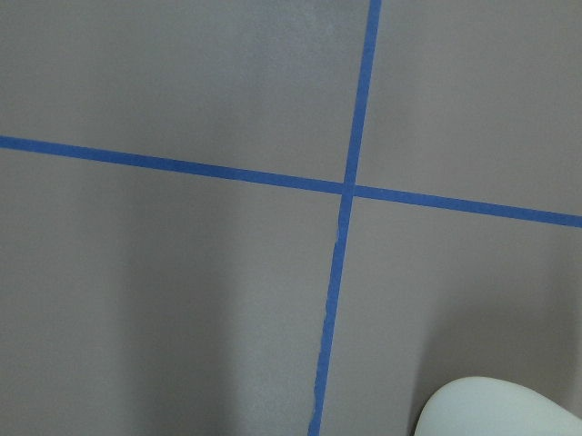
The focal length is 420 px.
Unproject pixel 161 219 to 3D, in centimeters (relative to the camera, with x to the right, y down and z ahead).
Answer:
(-11.1, 0.2, 35.9)

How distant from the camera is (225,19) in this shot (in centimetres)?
35.6

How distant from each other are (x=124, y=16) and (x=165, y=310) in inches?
9.88

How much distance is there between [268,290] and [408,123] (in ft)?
0.619

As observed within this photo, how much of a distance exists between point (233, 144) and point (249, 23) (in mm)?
104

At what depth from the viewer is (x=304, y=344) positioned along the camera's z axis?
36.7cm

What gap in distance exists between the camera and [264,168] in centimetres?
36.0

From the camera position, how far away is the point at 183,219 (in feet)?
1.179

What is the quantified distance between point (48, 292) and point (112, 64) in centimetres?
20.1

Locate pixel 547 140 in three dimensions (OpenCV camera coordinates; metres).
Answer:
(0.224, -0.067, 0.368)

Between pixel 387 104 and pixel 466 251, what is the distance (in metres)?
0.146

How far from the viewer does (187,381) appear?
0.364m

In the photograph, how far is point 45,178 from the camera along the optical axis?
35.4 cm

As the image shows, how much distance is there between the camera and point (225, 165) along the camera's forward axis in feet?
1.178

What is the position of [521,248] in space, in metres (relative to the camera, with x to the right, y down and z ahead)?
(0.202, 0.028, 0.371)

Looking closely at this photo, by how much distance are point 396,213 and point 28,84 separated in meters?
0.330

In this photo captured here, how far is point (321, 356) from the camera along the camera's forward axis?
14.47 inches

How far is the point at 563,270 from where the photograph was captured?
0.372 meters
